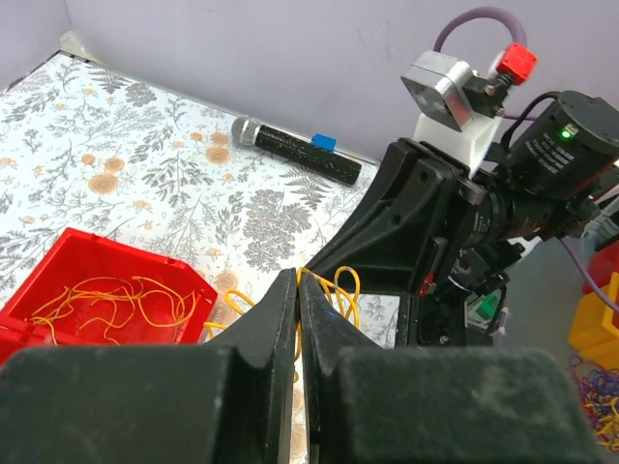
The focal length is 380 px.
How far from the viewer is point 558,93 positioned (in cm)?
24.7

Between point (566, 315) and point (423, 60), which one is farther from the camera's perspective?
point (566, 315)

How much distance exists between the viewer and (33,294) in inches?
14.92

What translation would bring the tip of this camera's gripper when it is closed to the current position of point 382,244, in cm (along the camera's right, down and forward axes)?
(5.5, -1.2, 10.2)

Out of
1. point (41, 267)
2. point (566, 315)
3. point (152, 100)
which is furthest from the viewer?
point (152, 100)

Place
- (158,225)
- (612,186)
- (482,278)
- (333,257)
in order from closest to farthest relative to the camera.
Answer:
(333,257)
(612,186)
(482,278)
(158,225)

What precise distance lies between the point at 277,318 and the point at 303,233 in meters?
0.49

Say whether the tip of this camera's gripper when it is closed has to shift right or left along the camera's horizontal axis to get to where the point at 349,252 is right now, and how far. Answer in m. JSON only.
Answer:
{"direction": "right", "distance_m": 0.033}

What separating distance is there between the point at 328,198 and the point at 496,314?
1.003ft

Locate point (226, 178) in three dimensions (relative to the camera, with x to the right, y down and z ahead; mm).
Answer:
(-122, -93, 615)

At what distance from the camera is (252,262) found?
537mm

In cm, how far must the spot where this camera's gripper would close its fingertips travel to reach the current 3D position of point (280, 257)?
40.3

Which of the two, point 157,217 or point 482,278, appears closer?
point 482,278

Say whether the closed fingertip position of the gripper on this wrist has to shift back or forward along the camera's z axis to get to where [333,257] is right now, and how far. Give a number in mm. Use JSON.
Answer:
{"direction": "forward", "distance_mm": 113}

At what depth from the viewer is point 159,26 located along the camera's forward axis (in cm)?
66.5

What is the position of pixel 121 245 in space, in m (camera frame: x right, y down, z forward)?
(-0.202, 0.011, 0.422)

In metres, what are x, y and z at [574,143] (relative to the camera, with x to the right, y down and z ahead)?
(0.170, -0.057, 0.234)

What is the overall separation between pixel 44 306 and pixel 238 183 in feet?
1.05

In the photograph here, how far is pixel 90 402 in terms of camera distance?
0.03 metres

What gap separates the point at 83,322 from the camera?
434mm

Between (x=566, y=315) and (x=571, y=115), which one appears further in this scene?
(x=566, y=315)

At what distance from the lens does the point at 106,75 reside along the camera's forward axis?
0.69 meters

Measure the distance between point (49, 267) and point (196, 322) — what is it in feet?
0.54

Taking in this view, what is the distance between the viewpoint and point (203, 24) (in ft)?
2.09

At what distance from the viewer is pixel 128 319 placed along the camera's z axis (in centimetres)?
44.5

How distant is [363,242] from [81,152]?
520mm

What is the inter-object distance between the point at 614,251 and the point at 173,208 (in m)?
0.73
